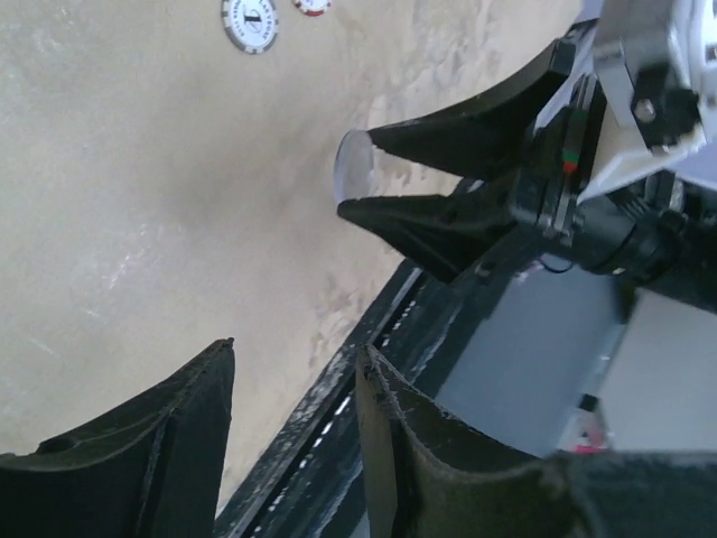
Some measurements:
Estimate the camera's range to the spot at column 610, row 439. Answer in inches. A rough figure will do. 37
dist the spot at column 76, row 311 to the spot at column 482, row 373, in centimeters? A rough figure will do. 45
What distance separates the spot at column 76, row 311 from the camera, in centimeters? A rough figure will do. 24
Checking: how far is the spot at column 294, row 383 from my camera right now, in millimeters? 370
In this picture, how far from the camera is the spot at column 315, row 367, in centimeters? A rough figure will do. 38
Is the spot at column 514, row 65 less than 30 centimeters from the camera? No.
